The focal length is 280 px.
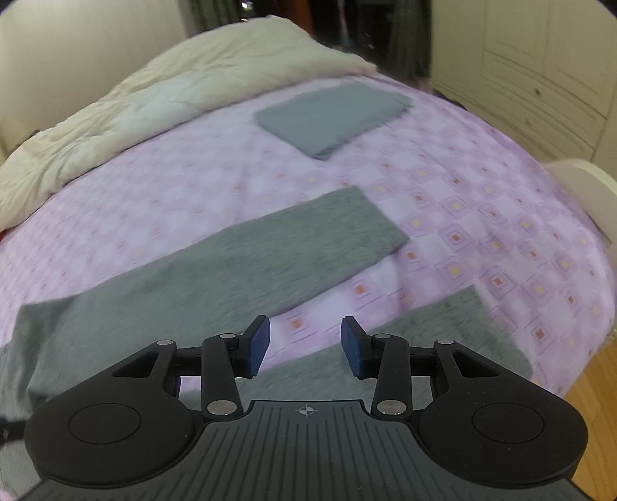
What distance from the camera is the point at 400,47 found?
184.9 centimetres

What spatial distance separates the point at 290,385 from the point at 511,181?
454mm

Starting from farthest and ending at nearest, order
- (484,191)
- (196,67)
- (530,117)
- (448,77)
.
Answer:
(448,77) → (530,117) → (196,67) → (484,191)

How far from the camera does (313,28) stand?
1511 mm

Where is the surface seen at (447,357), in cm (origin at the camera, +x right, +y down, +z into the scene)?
(4.4, 3.0, 7.7)

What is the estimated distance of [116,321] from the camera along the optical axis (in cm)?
32.7

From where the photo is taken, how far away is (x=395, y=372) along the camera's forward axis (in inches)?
2.82

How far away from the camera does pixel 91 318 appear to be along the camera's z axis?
1.100ft

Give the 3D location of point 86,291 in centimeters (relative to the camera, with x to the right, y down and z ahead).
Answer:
(-35.1, 5.2, 36.9)

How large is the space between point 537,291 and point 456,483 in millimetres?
336

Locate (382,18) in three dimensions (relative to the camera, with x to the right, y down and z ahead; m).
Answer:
(0.683, -2.084, 1.782)

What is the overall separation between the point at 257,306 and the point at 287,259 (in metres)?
0.069

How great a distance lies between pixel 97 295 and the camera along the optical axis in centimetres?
36.1

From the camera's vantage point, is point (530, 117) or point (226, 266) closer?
point (226, 266)

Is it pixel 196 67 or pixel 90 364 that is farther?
pixel 196 67

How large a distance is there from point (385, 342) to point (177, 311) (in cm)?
29.7

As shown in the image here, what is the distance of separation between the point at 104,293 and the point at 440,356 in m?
0.444

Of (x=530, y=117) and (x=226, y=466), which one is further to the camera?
(x=530, y=117)

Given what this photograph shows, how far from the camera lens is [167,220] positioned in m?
0.440

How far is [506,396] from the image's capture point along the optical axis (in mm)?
53

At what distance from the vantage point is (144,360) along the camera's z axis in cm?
7.7

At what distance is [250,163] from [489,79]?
1.606m

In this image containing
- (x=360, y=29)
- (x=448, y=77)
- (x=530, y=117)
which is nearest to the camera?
(x=530, y=117)
